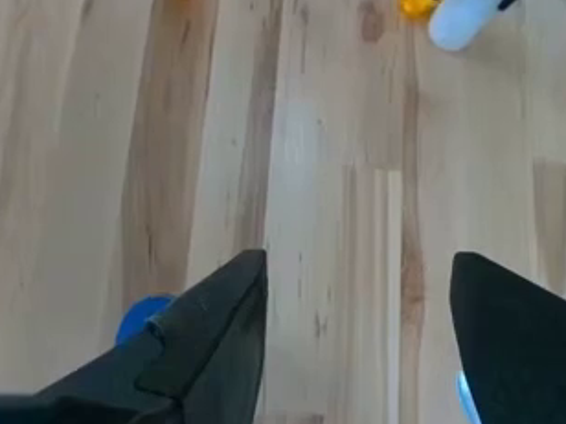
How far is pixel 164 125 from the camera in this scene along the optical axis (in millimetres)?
382

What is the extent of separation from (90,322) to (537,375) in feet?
1.032

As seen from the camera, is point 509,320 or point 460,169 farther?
point 460,169

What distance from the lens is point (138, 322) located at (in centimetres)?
27.9

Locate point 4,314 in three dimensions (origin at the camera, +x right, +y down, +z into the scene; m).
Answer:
(-0.157, 0.058, 0.348)

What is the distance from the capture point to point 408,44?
0.415m

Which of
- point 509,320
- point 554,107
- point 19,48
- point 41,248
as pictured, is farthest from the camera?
point 554,107

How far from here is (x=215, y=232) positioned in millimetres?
371

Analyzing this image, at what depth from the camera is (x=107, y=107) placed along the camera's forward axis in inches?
14.98

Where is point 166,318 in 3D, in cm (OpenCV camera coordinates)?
(-1.5, 1.4, 7.8)

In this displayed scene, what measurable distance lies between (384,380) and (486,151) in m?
0.169

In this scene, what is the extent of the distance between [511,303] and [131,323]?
226 millimetres

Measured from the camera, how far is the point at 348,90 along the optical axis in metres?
0.402

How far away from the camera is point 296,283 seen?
370 mm

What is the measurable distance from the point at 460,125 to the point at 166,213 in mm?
207

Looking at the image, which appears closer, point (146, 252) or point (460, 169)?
point (146, 252)

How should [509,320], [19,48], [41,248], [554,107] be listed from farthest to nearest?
1. [554,107]
2. [19,48]
3. [41,248]
4. [509,320]

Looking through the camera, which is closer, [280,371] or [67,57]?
[280,371]

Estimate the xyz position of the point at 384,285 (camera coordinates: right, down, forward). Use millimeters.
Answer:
(65, 46, 375)

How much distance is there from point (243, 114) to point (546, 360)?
0.333 metres

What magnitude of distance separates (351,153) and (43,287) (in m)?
0.205

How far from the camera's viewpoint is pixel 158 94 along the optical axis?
38.6cm

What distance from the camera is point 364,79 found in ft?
1.328
